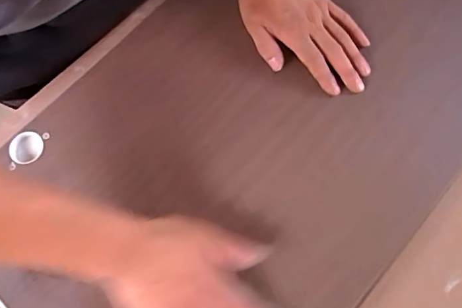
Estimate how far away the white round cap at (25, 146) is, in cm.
49.5
